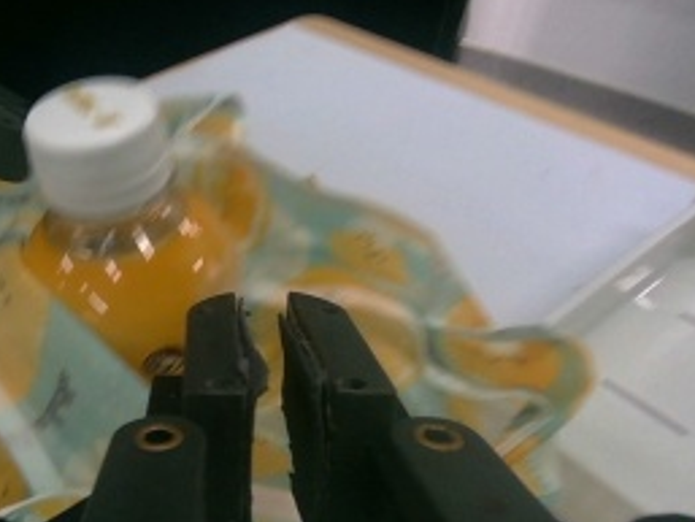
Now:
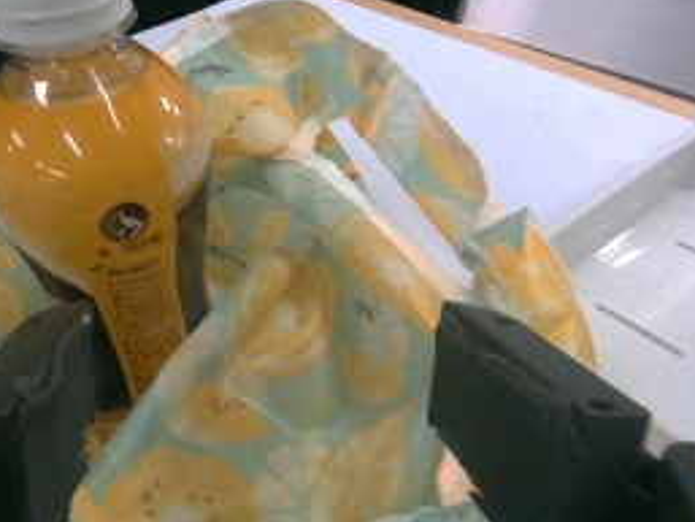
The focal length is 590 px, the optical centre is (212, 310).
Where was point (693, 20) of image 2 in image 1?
[694, 40]
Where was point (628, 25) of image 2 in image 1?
[629, 44]
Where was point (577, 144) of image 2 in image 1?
[582, 206]
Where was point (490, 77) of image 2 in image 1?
[497, 132]
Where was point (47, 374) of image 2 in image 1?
on the gripper
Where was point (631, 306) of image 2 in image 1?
[636, 382]
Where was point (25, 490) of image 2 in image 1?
on the gripper
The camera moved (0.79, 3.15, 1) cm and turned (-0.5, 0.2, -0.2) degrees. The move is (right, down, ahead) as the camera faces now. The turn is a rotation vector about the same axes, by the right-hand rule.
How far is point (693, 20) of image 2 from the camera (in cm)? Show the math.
Same point in image 1: (694, 40)
Lens distortion: small
With the camera's turn undone = (694, 40) rotated by (0.5, -0.2, 0.2) degrees = (693, 36)
Disparity in y = 36 − 20 = 16 px
Pixels from centre = 36 − 310 = -274 px
Depth = (focal length × move down − pixels from centre × move ahead) ÷ disparity = (590 × 3.15 − (-274) × 1) ÷ 16 = (1858.5 − (-274)) ÷ 16 = 2132.5 ÷ 16 = 133.3 cm
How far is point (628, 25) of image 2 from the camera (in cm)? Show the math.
Same point in image 1: (629, 44)
Lens distortion: small
With the camera's turn undone = (629, 44) rotated by (0.5, -0.2, 0.2) degrees = (629, 40)
Disparity in y = 40 − 25 = 15 px
Pixels from centre = 40 − 310 = -270 px
Depth = (focal length × move down − pixels from centre × move ahead) ÷ disparity = (590 × 3.15 − (-270) × 1) ÷ 15 = (1858.5 − (-270)) ÷ 15 = 2128.5 ÷ 15 = 141.9 cm
